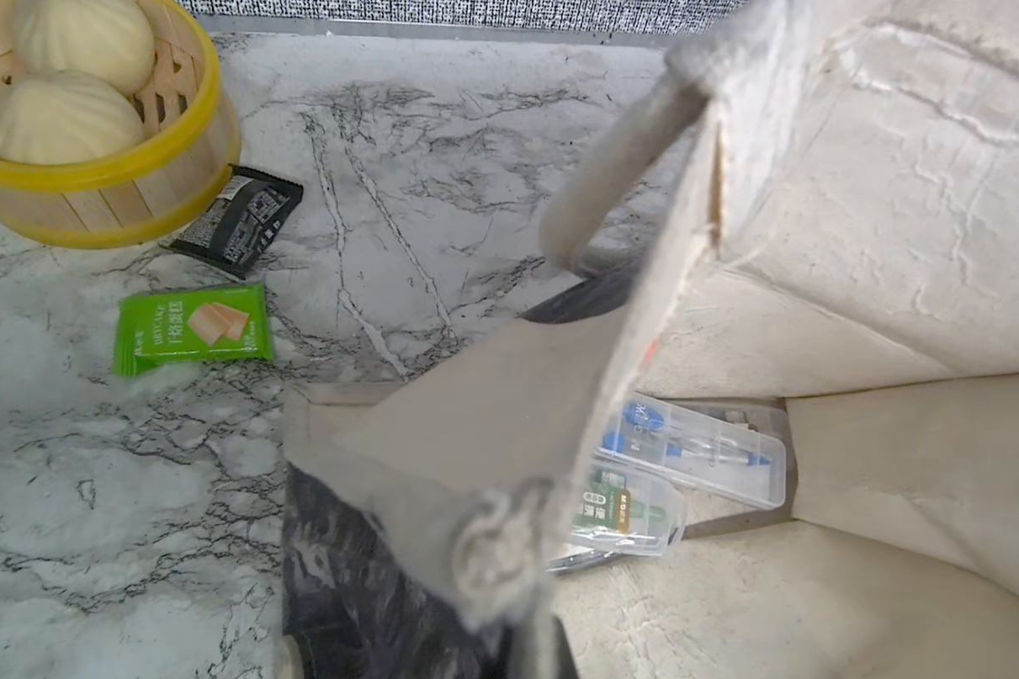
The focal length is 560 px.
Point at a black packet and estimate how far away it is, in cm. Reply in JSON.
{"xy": [237, 223], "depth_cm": 35.9}
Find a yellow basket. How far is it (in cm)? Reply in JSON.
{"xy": [71, 206], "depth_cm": 32.2}
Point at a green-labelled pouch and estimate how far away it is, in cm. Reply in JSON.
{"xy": [623, 511], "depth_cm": 26.8}
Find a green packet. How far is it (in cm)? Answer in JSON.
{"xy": [194, 332], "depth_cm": 33.0}
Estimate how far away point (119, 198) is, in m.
0.33
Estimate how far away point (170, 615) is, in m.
0.28
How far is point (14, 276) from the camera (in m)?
0.34
